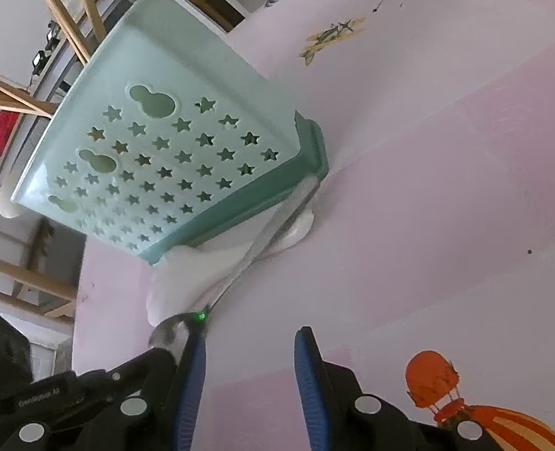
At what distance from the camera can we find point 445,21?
0.193 m

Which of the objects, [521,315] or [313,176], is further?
[313,176]

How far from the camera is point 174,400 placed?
0.078 m

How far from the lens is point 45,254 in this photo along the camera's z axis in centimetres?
144.7

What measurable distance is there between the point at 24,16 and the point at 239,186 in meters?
2.463

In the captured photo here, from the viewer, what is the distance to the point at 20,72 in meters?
1.820

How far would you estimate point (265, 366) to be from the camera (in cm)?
17.5

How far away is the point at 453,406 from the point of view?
0.108 metres

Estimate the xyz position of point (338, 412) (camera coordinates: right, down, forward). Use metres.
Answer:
(0.016, 0.046, 0.076)

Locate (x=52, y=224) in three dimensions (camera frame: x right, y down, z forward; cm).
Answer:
(-111.6, -2.5, 147.6)

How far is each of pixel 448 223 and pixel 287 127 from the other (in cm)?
10.3

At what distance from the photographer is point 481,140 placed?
148 millimetres

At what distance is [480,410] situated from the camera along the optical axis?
0.100 meters

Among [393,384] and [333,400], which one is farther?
[393,384]

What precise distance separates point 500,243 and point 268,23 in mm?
376

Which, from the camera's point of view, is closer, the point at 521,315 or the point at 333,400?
the point at 333,400

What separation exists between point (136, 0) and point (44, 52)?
66.58 inches

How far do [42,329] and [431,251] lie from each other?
1985mm

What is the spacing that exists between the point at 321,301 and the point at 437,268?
0.061 metres

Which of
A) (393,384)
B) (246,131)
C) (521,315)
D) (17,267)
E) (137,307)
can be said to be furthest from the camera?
(17,267)

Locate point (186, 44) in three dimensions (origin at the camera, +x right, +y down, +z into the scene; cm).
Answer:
(-4.0, -8.5, 14.1)

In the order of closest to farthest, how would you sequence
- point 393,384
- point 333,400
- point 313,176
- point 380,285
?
point 333,400 → point 393,384 → point 380,285 → point 313,176

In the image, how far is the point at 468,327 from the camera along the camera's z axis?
0.119 metres
